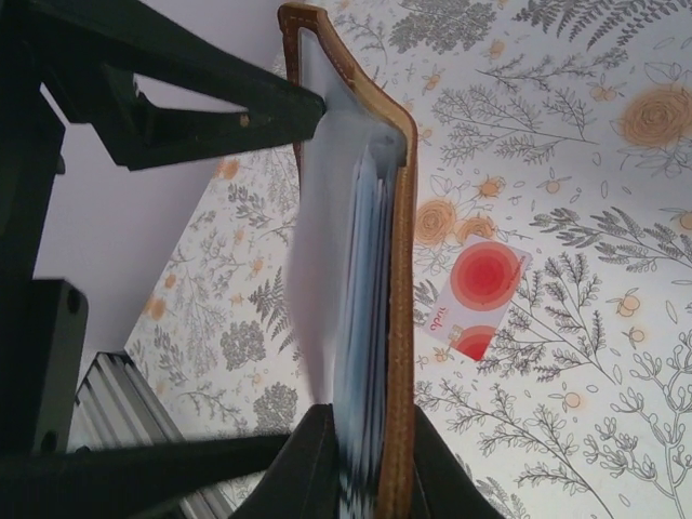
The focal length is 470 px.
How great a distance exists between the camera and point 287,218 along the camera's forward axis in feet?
1.652

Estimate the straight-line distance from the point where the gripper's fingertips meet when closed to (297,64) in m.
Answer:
0.112

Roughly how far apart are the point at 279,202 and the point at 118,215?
0.234m

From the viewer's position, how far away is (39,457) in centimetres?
7.9

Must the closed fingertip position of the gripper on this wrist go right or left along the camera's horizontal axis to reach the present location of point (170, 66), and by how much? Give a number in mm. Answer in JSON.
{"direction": "left", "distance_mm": 52}

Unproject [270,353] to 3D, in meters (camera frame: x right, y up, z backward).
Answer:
(-0.073, -0.092, -0.457)

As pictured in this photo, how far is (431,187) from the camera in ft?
1.304

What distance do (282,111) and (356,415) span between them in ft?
0.327

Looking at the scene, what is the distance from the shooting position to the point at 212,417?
48.2 centimetres

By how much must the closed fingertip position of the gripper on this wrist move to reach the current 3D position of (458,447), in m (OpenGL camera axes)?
(0.073, -0.096, -0.223)

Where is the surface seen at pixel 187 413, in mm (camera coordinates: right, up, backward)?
(-173, -168, -509)

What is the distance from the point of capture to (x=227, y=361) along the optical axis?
0.494 m

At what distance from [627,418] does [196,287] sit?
467mm

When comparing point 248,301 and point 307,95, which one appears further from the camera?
point 248,301

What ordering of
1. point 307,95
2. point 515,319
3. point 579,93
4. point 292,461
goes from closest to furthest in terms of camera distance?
point 292,461 < point 307,95 < point 515,319 < point 579,93

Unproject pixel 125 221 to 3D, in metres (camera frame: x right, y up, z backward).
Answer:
(-0.286, 0.050, -0.611)

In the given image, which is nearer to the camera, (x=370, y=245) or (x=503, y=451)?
(x=370, y=245)

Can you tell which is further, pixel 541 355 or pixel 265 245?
pixel 265 245

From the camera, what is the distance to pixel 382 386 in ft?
0.236

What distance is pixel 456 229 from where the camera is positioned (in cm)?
37.0

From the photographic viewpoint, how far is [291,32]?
14.4 cm

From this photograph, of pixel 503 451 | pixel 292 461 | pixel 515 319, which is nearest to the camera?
pixel 292 461

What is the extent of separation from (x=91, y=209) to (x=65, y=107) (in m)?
0.496

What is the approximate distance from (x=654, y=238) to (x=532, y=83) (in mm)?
160

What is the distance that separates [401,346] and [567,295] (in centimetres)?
26.9

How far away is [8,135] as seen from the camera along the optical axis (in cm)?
11.2

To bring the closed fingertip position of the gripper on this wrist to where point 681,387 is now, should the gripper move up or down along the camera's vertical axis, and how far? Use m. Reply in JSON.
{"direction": "down", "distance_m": 0.037}
